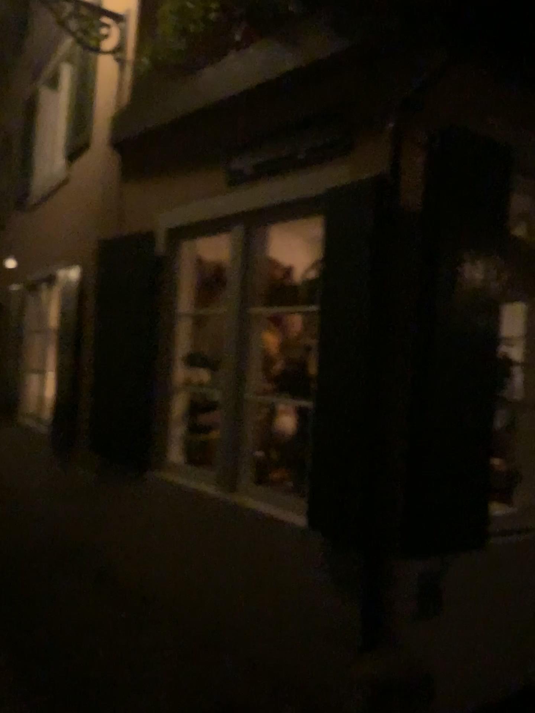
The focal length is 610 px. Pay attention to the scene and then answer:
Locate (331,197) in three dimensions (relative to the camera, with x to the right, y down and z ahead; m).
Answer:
(0.30, -0.69, 2.76)

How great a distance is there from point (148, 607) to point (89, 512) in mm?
1106

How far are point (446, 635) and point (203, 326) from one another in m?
2.46

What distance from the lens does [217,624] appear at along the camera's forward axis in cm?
322

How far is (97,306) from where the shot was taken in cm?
437

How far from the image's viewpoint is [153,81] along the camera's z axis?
4008 mm

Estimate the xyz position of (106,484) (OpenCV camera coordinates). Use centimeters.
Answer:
(-115, 97, 432)

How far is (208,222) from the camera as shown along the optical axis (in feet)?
11.7

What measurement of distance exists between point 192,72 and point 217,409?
1978 millimetres

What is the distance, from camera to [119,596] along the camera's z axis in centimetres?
374

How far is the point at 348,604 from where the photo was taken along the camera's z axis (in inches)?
102

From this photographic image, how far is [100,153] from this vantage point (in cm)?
481

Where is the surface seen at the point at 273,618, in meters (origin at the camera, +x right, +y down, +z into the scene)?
(0.03, 1.30, 2.93)

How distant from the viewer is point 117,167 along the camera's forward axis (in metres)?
4.45

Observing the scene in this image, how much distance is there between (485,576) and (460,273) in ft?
4.43

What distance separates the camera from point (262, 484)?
3.37 metres

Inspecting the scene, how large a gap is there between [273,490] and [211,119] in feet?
6.97

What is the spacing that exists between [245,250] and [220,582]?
5.91 feet
